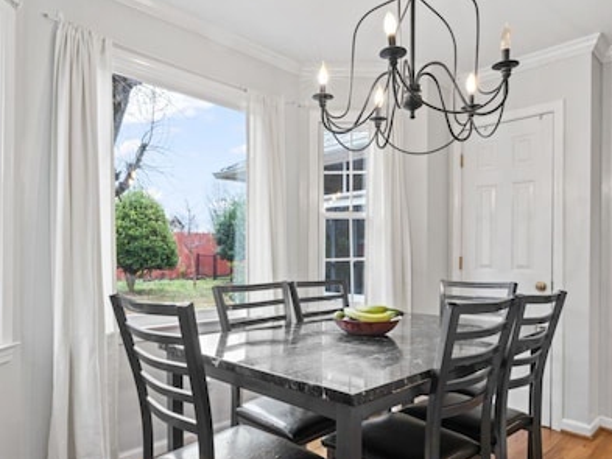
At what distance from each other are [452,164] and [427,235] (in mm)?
627

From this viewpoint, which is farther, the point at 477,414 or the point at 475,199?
the point at 475,199

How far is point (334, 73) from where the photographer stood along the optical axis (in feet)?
12.6

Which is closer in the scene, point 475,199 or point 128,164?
point 128,164

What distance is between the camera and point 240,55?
341cm

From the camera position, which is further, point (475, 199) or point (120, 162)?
point (475, 199)

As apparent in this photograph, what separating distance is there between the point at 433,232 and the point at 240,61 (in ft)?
6.36

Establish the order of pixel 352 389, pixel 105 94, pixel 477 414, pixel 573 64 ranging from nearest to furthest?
1. pixel 352 389
2. pixel 477 414
3. pixel 105 94
4. pixel 573 64

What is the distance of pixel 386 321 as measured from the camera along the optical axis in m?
2.09

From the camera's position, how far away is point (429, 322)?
8.18 feet

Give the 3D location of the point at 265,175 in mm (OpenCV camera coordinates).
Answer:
(-280, -366, 3383)

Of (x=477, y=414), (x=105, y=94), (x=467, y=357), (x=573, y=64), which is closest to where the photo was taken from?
(x=467, y=357)

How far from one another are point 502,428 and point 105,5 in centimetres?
282

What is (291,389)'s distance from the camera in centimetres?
143

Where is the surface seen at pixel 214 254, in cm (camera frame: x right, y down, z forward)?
(-62, 17, 328)

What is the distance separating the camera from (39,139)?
94.1 inches

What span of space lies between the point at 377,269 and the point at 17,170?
248 cm

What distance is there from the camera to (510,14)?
305 centimetres

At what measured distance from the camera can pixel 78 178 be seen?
240cm

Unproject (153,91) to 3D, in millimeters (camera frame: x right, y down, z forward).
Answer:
(-921, -826, 2999)

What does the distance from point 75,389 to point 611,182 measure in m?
3.58

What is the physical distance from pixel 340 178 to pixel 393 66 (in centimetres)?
212

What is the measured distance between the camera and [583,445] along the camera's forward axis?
3028mm
